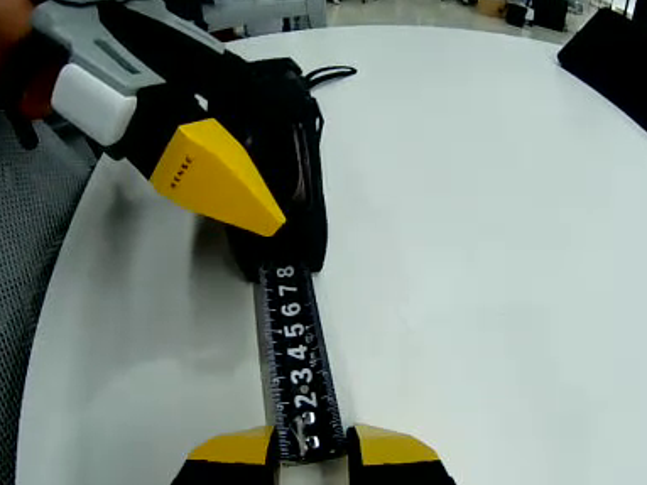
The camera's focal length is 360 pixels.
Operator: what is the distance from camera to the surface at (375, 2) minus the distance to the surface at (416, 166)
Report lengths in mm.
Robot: 3261
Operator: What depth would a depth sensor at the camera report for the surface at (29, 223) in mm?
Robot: 184
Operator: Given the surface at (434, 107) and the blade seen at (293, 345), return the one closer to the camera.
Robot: blade seen at (293, 345)
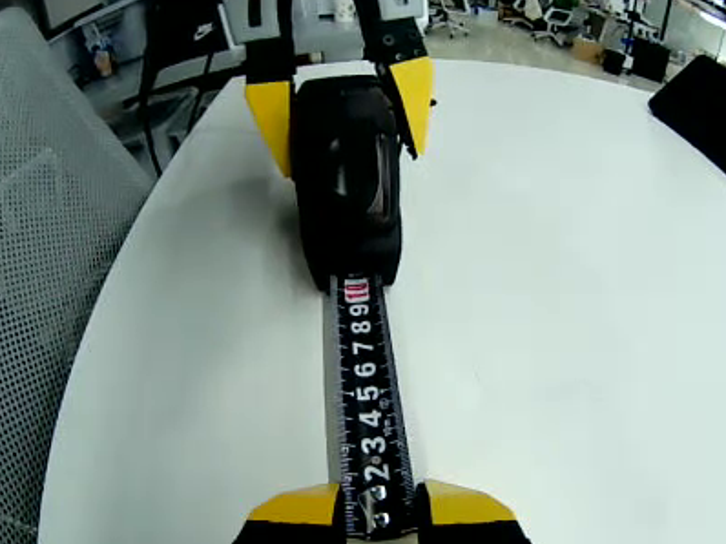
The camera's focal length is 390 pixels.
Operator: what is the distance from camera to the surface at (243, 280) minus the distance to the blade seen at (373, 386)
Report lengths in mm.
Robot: 57
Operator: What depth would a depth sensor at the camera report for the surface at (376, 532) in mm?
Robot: 96
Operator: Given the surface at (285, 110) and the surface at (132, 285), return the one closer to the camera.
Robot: surface at (285, 110)
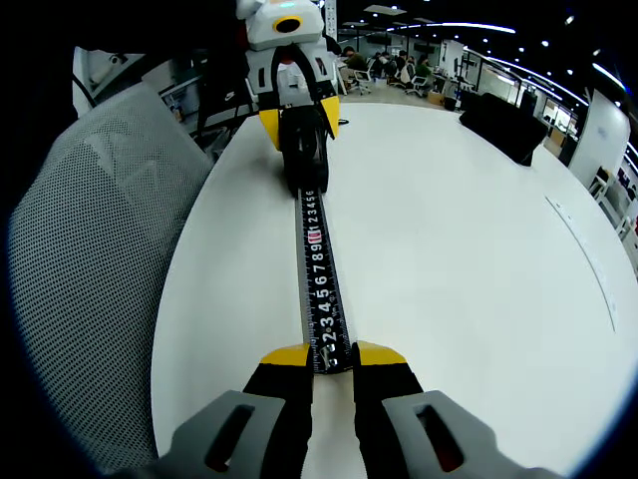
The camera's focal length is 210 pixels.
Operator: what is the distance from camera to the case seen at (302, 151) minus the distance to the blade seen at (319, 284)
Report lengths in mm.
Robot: 43
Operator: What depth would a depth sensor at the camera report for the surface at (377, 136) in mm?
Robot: 324
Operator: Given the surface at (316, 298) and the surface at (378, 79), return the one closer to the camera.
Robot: surface at (316, 298)
